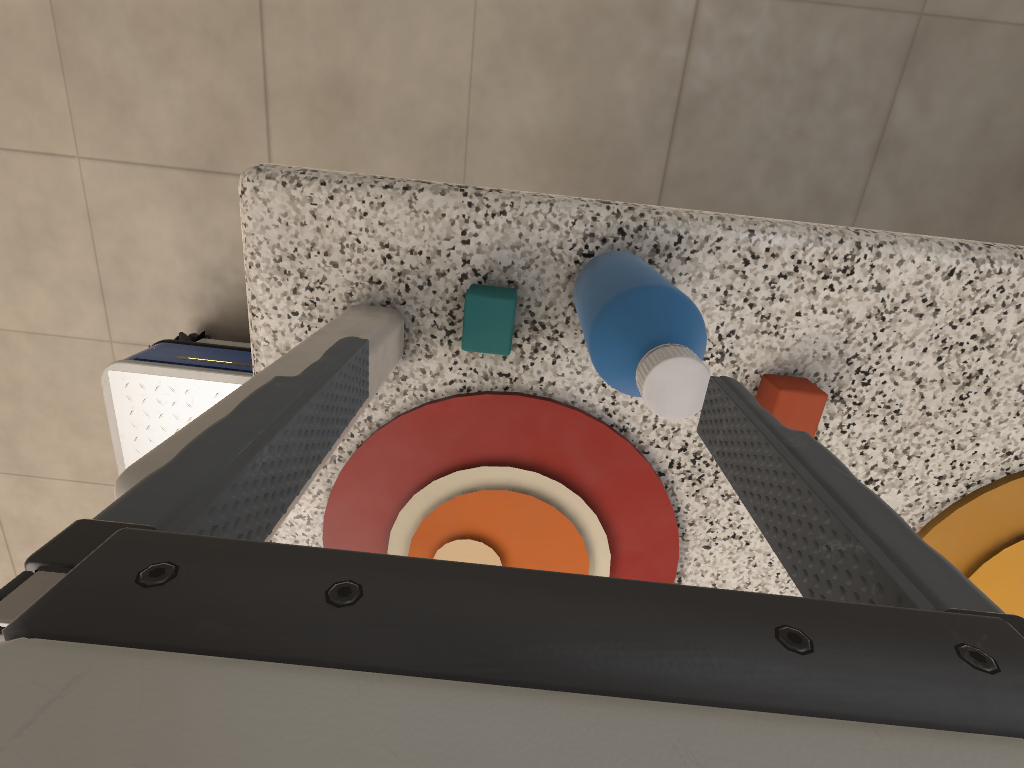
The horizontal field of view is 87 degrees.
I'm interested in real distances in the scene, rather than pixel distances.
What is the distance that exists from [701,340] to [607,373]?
0.176 ft

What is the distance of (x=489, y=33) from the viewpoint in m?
1.006

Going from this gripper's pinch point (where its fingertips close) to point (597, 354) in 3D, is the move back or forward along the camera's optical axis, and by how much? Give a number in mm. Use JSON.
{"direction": "forward", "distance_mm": 100}

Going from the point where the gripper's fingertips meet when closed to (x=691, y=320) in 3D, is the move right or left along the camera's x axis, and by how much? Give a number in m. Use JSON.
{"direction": "right", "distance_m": 0.087}

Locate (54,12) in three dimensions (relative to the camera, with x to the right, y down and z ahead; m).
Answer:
(-0.867, -0.704, 1.023)

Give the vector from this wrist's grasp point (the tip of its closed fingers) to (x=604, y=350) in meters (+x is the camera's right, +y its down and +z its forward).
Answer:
(0.042, -0.019, 0.092)

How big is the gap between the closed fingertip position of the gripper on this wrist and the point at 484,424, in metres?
0.289

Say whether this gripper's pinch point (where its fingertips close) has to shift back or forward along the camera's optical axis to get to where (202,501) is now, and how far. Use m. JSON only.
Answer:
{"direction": "back", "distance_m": 0.106}

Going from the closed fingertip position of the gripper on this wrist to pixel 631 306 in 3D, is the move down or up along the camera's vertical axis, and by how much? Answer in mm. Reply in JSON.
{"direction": "up", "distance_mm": 43}

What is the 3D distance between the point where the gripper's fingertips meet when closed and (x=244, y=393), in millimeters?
162

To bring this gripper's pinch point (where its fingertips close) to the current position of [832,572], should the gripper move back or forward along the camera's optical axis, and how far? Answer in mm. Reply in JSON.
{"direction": "back", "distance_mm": 90}

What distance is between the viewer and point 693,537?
0.537m

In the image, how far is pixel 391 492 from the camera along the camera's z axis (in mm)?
523

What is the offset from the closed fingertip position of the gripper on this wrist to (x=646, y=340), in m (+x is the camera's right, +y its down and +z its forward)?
(0.059, -0.023, 0.067)

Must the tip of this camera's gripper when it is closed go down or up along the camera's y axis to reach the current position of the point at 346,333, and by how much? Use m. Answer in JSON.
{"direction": "up", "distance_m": 0.037}

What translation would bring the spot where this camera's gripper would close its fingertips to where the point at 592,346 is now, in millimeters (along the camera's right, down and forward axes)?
(37, -22, 103)

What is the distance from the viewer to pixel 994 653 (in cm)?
7.1

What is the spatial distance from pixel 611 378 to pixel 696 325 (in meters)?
0.054

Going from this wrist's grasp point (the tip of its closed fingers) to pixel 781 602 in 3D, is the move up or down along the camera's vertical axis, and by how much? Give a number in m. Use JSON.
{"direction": "down", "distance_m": 0.030}

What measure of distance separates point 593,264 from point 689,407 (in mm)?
196
